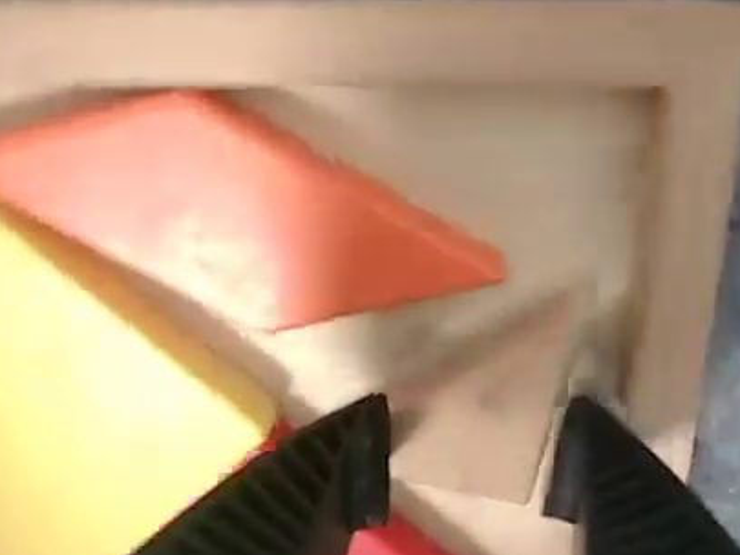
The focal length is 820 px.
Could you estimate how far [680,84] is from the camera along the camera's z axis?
0.098m

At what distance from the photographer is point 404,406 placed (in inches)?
4.90

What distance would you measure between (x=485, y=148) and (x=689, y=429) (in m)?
0.051

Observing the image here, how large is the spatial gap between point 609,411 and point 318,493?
4.6 cm

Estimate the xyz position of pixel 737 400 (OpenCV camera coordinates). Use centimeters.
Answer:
(5.7, 1.9, 12.3)

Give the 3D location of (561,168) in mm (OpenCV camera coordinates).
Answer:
(26, -15, 109)

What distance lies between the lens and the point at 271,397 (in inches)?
5.03

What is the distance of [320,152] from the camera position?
11.2cm

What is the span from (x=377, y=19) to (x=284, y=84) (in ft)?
0.046

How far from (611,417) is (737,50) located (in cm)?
5.4

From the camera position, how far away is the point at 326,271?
113mm

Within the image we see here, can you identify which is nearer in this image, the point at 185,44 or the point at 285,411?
the point at 185,44

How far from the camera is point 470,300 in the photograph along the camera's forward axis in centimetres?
11.8

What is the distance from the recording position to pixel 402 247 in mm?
111

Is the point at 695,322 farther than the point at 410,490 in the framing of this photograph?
No

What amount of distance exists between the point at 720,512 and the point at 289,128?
92mm

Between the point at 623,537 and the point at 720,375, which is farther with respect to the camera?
the point at 720,375

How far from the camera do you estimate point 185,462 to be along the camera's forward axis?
126mm

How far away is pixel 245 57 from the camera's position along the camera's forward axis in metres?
0.102

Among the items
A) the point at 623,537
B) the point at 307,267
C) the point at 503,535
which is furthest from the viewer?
the point at 503,535

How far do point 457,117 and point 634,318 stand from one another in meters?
0.038

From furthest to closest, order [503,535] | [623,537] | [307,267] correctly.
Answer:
1. [503,535]
2. [307,267]
3. [623,537]

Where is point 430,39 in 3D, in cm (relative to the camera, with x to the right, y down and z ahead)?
(0.7, -2.8, 9.9)
